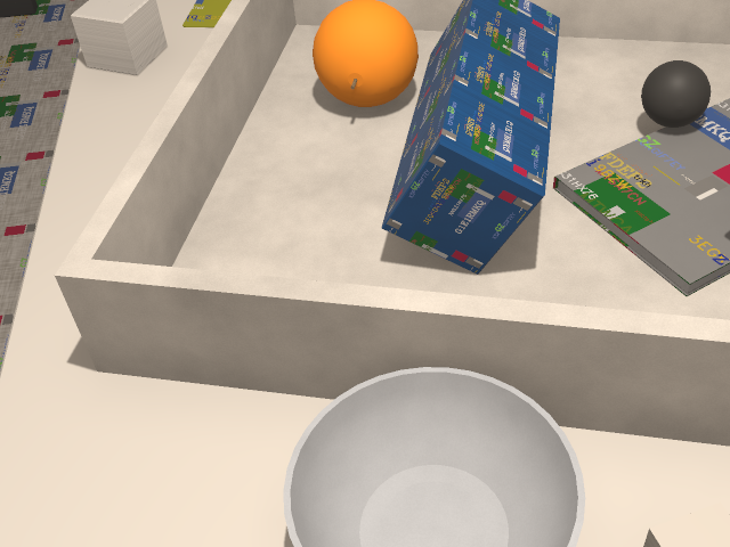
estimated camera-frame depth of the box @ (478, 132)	0.475 m
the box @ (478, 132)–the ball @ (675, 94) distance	0.169 m
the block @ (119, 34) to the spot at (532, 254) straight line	0.379 m
